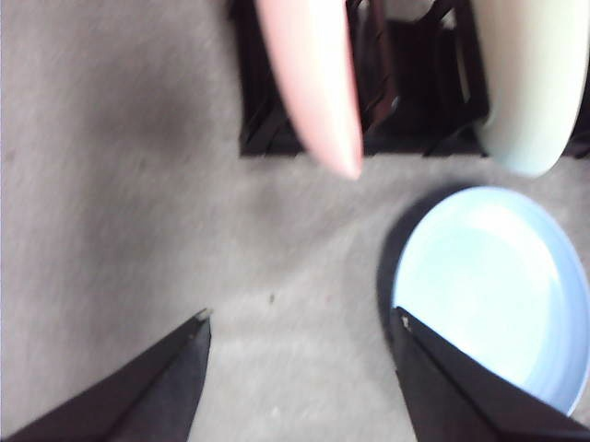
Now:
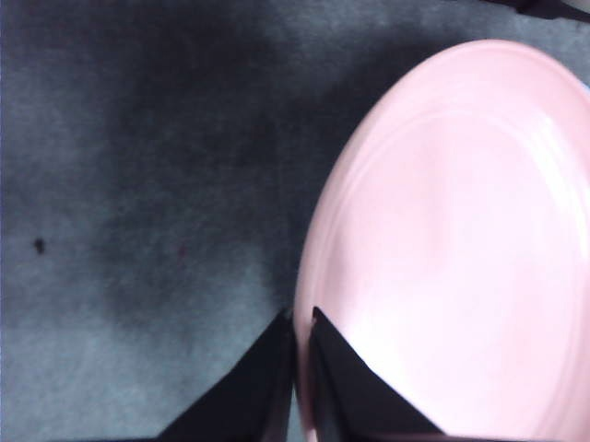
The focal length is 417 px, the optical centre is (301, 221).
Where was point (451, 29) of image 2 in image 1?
[445, 173]
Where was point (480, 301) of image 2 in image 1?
[482, 320]
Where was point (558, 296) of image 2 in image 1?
[530, 317]
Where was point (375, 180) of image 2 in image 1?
[417, 256]
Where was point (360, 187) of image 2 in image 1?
[410, 260]
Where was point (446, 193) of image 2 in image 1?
[454, 260]
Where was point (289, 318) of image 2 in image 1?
on the gripper
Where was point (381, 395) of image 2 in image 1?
on the gripper
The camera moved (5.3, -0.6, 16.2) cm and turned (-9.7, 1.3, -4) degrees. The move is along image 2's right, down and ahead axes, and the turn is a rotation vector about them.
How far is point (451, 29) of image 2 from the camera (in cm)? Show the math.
In image 1: (445, 173)
Lens distortion: small
With the camera's turn undone = (445, 173) rotated by (9.7, -1.3, 4) degrees = (445, 110)
Parallax in y = 110 − 29 = 81 px
Pixels from centre = 110 − 221 = -111 px
Depth = (focal length × move down − pixels from centre × move ahead) / parallax = (417 × (-0.6) − (-111) × 16.2) / 81 = (-250.2 − (-1798.2)) / 81 = 1548 / 81 = 19.1 cm
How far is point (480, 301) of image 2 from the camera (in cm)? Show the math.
In image 1: (482, 320)
Lens distortion: small
With the camera's turn undone = (482, 320) rotated by (9.7, -1.3, 4) degrees = (461, 259)
Parallax in y = 259 − 301 = -42 px
Pixels from centre = 259 − 221 = 38 px
Depth = (focal length × move down − pixels from centre × move ahead) / parallax = (417 × (-0.6) − 38 × 16.2) / (-42) = (-250.2 − 615.6) / (-42) = -865.8 / (-42) = 20.6 cm
